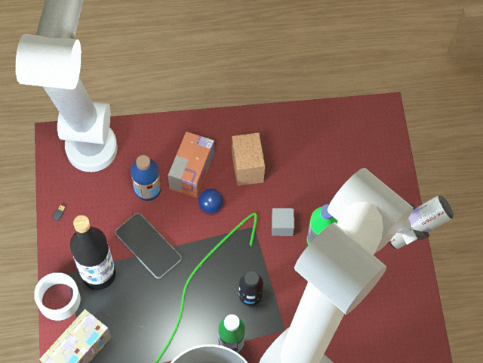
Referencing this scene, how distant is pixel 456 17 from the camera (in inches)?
136.23

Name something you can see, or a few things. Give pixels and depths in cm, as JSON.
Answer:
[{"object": "phone", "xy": [148, 246], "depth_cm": 226.6}]

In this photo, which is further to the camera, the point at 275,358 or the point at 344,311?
the point at 275,358

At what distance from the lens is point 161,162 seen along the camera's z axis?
2.362 metres

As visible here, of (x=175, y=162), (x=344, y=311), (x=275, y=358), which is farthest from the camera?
(x=175, y=162)

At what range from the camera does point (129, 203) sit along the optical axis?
2.318 meters

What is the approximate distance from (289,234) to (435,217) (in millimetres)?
418

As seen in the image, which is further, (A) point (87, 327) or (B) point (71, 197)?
(B) point (71, 197)

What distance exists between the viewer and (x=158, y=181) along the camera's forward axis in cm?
226.6

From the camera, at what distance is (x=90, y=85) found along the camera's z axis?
131.07 inches

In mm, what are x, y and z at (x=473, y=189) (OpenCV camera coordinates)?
(734, 25, 3194)

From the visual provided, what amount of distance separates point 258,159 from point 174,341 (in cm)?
44.4

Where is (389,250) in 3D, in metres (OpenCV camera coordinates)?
(0.335, 0.156, 2.280)

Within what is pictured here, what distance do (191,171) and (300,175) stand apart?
26.5 centimetres

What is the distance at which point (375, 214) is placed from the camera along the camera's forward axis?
1700mm

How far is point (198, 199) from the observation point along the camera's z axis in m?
2.284

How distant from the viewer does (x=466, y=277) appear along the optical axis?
3.071 m

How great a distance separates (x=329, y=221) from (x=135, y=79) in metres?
1.374
